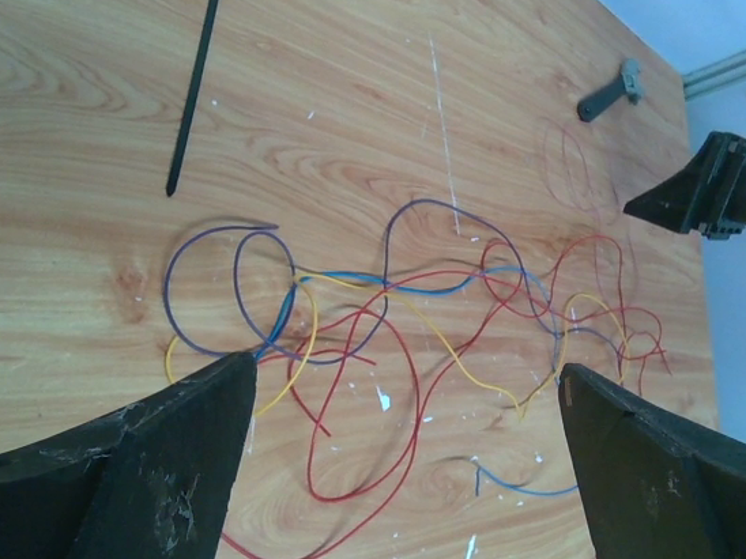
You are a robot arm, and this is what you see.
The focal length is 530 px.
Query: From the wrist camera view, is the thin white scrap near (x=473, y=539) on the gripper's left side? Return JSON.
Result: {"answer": false}
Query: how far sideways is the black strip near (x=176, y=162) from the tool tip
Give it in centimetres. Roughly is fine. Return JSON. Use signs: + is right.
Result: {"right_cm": -12}
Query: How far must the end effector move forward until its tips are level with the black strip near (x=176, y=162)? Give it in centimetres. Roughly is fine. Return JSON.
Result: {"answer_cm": 15}
